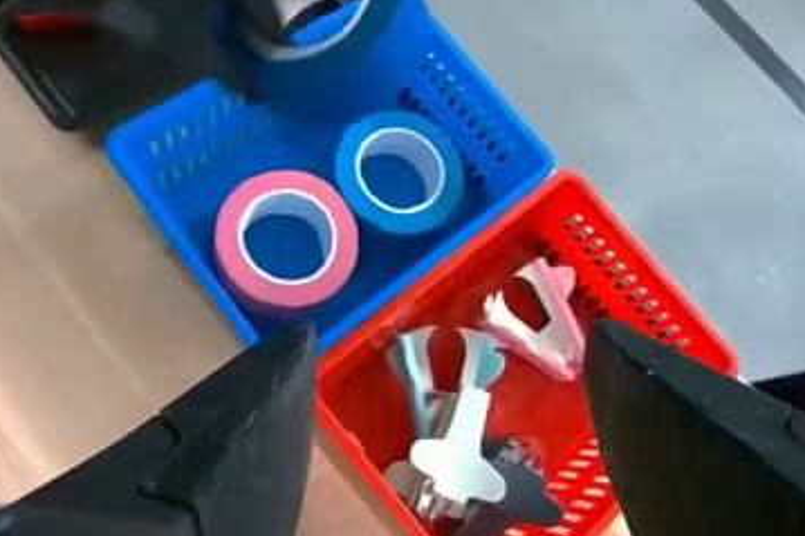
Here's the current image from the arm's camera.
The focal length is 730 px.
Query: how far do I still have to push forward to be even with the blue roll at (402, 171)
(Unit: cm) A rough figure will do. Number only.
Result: 24
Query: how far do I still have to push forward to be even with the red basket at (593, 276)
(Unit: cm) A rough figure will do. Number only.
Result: 21
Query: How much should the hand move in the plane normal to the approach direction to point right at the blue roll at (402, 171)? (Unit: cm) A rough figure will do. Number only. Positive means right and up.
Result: [-1, -4]
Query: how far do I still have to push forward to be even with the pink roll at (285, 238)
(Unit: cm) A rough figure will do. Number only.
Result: 21
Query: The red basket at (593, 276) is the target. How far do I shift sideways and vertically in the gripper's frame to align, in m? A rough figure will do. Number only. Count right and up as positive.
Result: [0.08, -0.08]
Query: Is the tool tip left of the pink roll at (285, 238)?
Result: No
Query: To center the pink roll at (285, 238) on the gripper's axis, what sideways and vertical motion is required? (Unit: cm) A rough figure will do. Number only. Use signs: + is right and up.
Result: [-6, -6]
